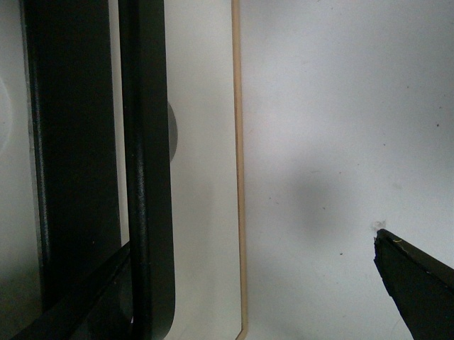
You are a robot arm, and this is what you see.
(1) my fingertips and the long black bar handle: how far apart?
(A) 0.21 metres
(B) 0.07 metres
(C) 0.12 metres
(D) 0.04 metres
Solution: D
